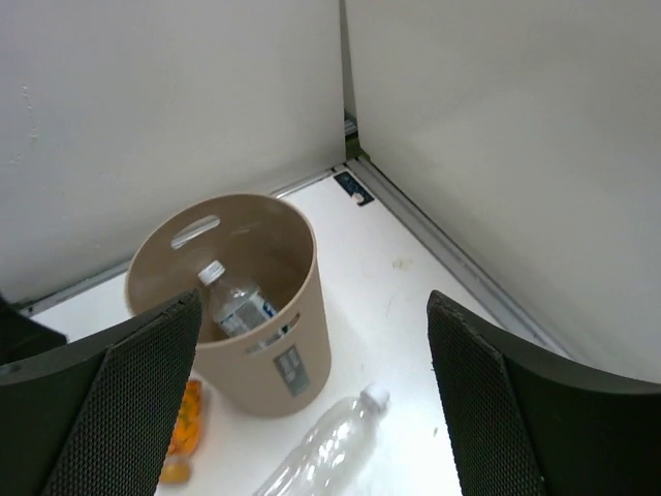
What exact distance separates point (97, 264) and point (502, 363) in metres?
0.875

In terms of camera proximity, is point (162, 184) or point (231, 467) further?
point (162, 184)

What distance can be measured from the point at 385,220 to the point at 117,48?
49.2cm

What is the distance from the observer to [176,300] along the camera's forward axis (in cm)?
13.3

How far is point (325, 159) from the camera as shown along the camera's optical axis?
0.890m

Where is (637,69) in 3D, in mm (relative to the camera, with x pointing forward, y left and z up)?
(318, -244, 146)

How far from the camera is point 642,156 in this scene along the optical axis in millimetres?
344

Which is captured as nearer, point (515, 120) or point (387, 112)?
point (515, 120)

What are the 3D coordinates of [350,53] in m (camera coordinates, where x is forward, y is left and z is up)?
(0.717, -0.035, 0.358)

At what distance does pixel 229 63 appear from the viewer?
0.648 metres

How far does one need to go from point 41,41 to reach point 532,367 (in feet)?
2.202

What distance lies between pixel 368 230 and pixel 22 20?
56.0cm

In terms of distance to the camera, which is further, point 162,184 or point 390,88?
point 162,184

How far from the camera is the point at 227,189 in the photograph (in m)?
0.822

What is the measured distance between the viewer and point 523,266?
0.556 m

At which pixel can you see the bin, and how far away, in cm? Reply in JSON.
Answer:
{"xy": [235, 305], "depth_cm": 48.5}

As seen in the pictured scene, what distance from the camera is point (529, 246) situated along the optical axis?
0.526 m

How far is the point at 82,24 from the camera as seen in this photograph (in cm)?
52.4
